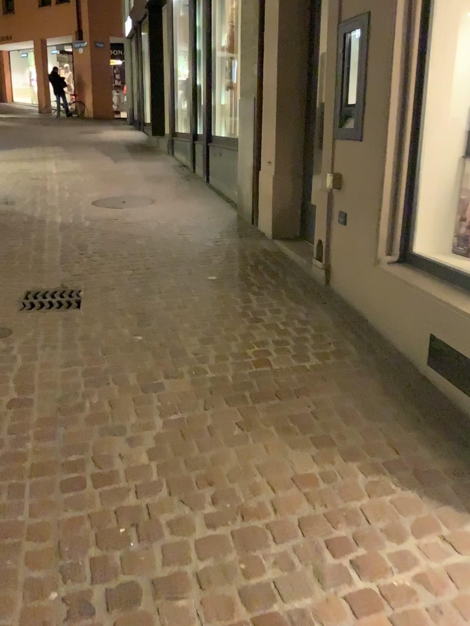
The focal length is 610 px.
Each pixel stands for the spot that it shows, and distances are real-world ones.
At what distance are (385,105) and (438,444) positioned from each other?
1.79 m

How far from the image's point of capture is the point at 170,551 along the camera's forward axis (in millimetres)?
1816

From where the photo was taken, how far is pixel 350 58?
3586mm

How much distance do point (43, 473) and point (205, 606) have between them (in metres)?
0.84

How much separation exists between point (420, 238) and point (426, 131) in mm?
556

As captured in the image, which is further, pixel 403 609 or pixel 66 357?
pixel 66 357

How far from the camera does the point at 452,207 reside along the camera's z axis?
3300mm

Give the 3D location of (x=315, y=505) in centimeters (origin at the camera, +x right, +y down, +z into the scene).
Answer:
(26, 63, 200)

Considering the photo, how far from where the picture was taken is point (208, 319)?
3.55m

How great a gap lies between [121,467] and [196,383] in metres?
0.69

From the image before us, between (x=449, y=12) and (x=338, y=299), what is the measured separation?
1.65 meters

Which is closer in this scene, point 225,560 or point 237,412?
point 225,560

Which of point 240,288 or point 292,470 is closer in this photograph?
point 292,470

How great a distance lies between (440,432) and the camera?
240 centimetres

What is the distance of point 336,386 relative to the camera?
278 centimetres

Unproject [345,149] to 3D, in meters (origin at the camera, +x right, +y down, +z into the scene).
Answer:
(0.66, -0.99, 3.73)

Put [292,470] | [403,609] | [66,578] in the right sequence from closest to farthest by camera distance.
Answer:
[403,609]
[66,578]
[292,470]

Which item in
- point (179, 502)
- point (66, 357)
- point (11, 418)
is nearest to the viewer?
point (179, 502)

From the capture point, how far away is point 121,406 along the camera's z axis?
103 inches

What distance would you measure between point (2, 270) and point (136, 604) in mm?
3367

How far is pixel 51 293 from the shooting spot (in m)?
3.97

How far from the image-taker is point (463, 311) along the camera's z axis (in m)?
2.58

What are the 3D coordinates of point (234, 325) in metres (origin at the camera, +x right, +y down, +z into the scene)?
(0.00, 0.07, 3.47)
